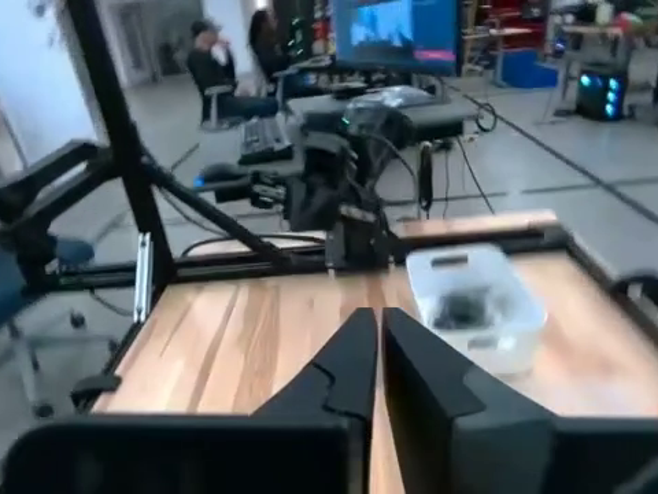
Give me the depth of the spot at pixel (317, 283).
78 centimetres

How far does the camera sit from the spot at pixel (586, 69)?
462 centimetres

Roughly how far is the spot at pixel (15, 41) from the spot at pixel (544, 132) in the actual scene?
494 centimetres

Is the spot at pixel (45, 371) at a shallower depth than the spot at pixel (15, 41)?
yep

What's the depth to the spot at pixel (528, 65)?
555 centimetres

